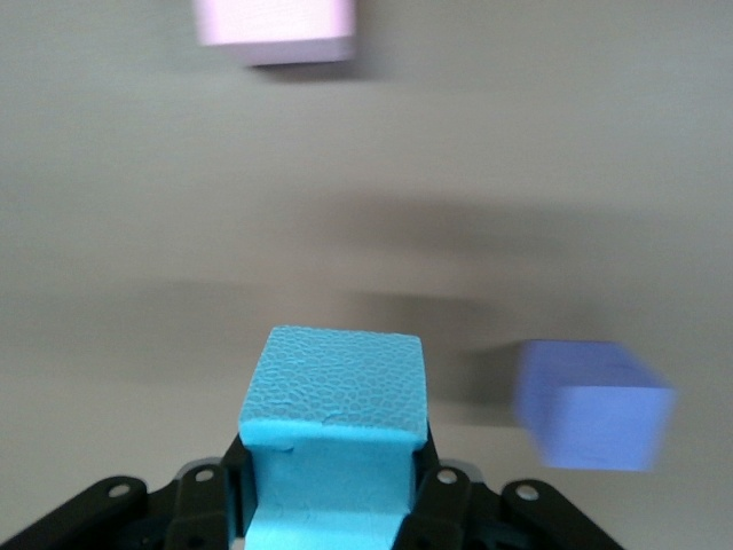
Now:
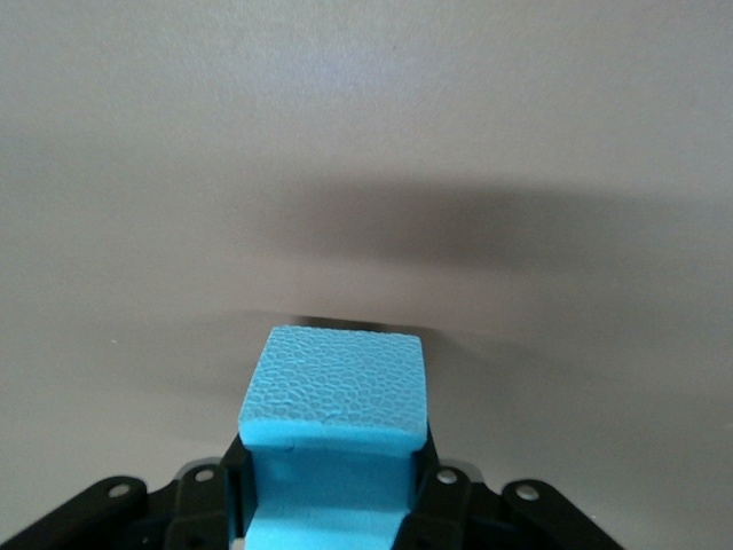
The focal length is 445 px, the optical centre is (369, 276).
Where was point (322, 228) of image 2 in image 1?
[116, 270]
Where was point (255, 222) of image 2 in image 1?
[73, 268]
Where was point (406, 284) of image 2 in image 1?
[175, 303]
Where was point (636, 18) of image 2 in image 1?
[278, 144]
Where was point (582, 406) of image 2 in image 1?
hidden
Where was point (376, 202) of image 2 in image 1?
[147, 253]
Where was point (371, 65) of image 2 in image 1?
[130, 172]
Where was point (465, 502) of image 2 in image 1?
on the gripper
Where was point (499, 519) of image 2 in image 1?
on the gripper
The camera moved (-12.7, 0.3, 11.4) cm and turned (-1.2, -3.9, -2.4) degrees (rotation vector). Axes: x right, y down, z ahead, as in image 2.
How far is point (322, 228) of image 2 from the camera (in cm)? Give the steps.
Same point in image 1: (116, 270)
Lens distortion: small
With the camera's turn undone = (116, 270) rotated by (1.2, 3.9, 2.4) degrees = (155, 251)
Parallax in x = 155 - 322 = -167 px
Pixels from centre = 155 - 369 = -214 px
Depth = (focal length * move right - pixels from centre * move ahead) / parallax = (445 * (-12.7) - (-214) * 11.4) / (-167) = (-5651.5 - (-2439.6)) / (-167) = -3211.9 / (-167) = 19.2 cm
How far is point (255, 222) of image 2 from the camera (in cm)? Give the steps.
Same point in image 1: (73, 268)
Lens distortion: small
With the camera's turn undone = (73, 268) rotated by (1.2, 3.9, 2.4) degrees = (115, 248)
Parallax in x = 115 - 255 = -140 px
Pixels from centre = 115 - 369 = -254 px
Depth = (focal length * move right - pixels from centre * move ahead) / parallax = (445 * (-12.7) - (-254) * 11.4) / (-140) = (-5651.5 - (-2895.6)) / (-140) = -2755.9 / (-140) = 19.7 cm
